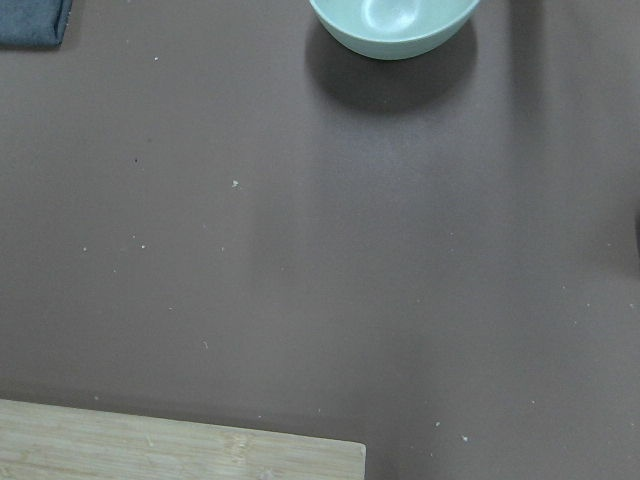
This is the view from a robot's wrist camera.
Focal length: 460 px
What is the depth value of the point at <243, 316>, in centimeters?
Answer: 34.6 cm
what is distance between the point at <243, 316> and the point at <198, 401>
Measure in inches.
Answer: 2.7 in
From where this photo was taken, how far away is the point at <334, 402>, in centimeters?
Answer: 32.6 cm
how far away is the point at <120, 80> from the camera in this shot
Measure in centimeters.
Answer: 40.1 cm
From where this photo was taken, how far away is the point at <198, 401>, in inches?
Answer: 13.3 in
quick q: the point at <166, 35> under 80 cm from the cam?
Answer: yes
